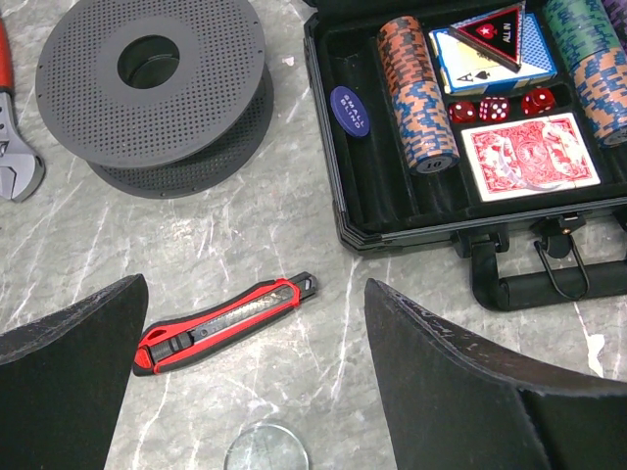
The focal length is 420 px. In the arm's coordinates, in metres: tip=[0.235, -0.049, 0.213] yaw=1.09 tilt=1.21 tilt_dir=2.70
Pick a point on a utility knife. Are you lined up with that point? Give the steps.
Utility knife: at (224, 324)
Spot straight below the gripper: (286, 339)
Error right in the image ≈ -0.048 m
Error up in the image ≈ 0.011 m
Image right, in the arm's axes = (cos(yaw), sin(yaw)) = (cos(1.09), sin(1.09)) = (0.462, 0.887)
Image up, in the arm's axes = (-sin(yaw), cos(yaw)) = (-0.887, 0.462)
Move = error right × image right + error up × image up = -0.048 × (0.462, 0.887) + 0.011 × (-0.887, 0.462) = (-0.032, -0.037) m
Goal = tip + move = (0.235, -0.049) + (-0.032, -0.037) = (0.203, -0.086) m
Distance to move = √((-0.032)² + (-0.037)²) = 0.049 m
Lined up (within 0.02 m)? 0.049 ≥ 0.02, so no
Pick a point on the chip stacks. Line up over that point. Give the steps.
Chip stacks: at (417, 93)
Spot straight below the gripper: (286, 339)
Error right in the image ≈ 0.109 m
Error up in the image ≈ 0.190 m
Image right, in the arm's axes = (cos(yaw), sin(yaw)) = (cos(1.09), sin(1.09)) = (0.462, 0.887)
Image up, in the arm's axes = (-sin(yaw), cos(yaw)) = (-0.887, 0.462)
Move = error right × image right + error up × image up = 0.109 × (0.462, 0.887) + 0.190 × (-0.887, 0.462) = (-0.118, 0.184) m
Goal = tip + move = (0.235, -0.049) + (-0.118, 0.184) = (0.117, 0.135) m
Distance to move = √((-0.118)² + 0.184²) = 0.219 m
Lined up already (within 0.02 m)? 0.219 ≥ 0.02, so no
